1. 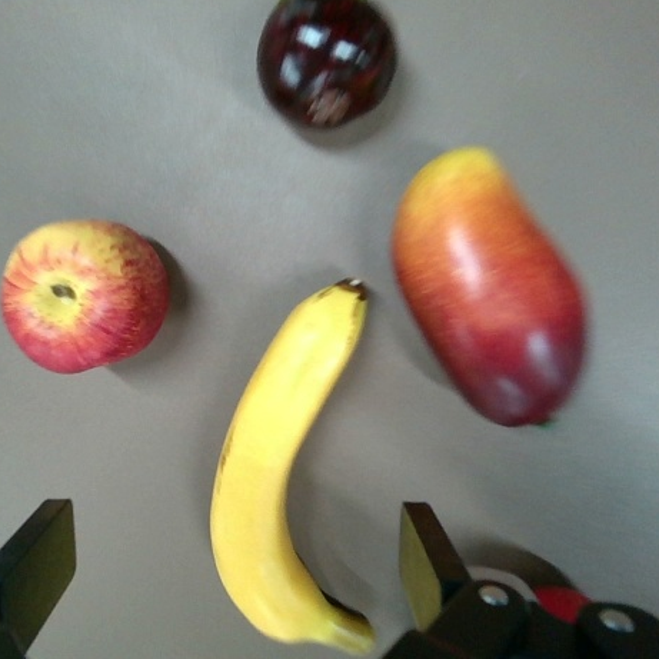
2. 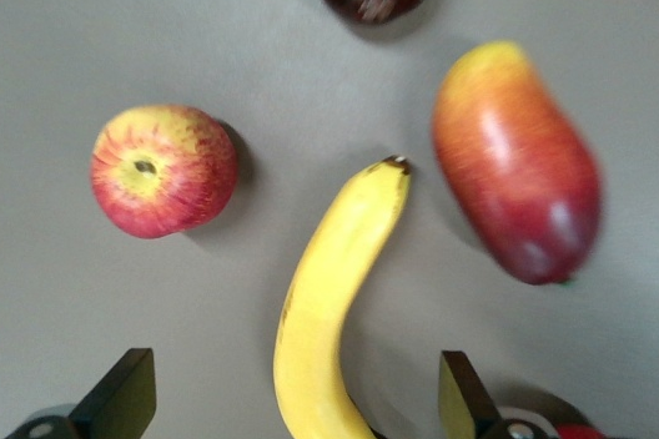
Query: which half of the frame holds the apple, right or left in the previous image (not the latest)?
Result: left
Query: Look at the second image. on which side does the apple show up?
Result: left
